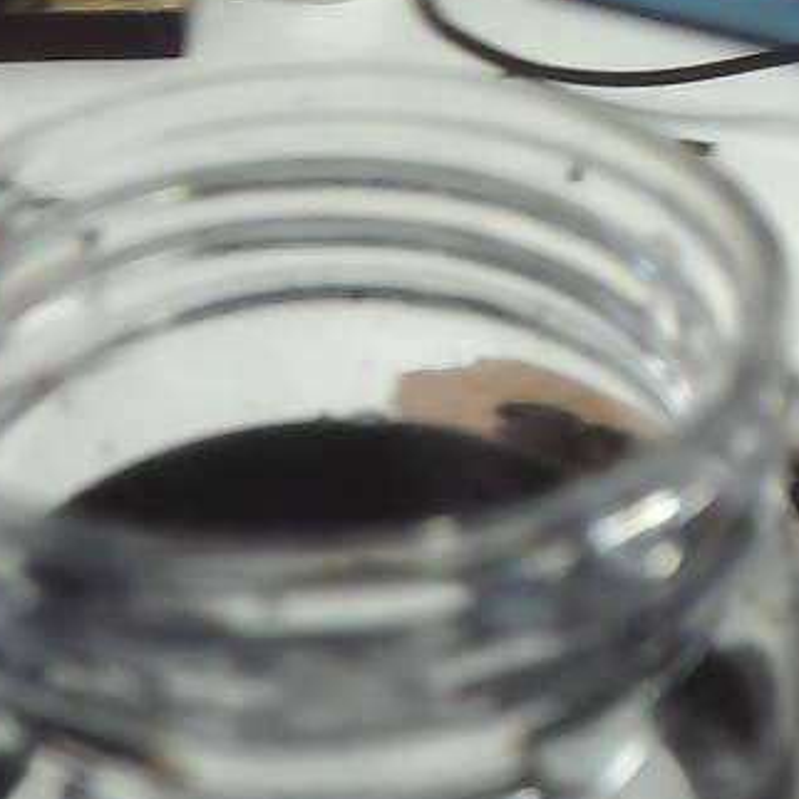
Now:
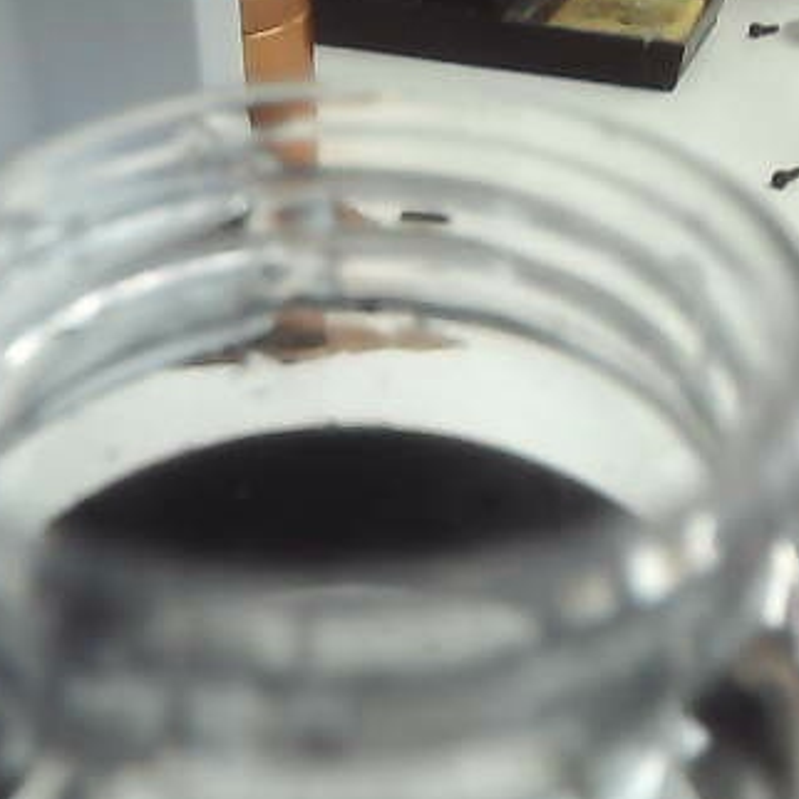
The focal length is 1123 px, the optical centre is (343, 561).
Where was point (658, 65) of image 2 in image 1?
[161, 34]
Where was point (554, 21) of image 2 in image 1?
[54, 7]
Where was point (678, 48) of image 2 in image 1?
[176, 16]
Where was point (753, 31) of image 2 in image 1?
out of view
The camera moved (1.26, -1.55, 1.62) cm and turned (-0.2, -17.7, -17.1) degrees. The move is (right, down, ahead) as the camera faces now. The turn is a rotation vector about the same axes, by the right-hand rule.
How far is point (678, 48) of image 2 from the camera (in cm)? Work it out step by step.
Match in image 1: (176, 16)
Lens distortion: small
With the camera's turn undone = (176, 16) rotated by (0.2, 17.7, 17.1) degrees = (695, 25)
Shift in y = 25 - 48 = -23 px
Pixels from centre = 25 - 561 = -536 px
Depth = (focal length × move down - pixels from centre × move ahead) / shift = (1123 × (-1.55) - (-536) × 1.62) / (-23) = (-1740.65 - (-868.32)) / (-23) = -872.33 / (-23) = 37.9 cm
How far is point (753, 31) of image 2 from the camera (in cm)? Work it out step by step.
Match in image 1: out of view, so can't triangulate
Estimated depth ≈ 43.4 cm
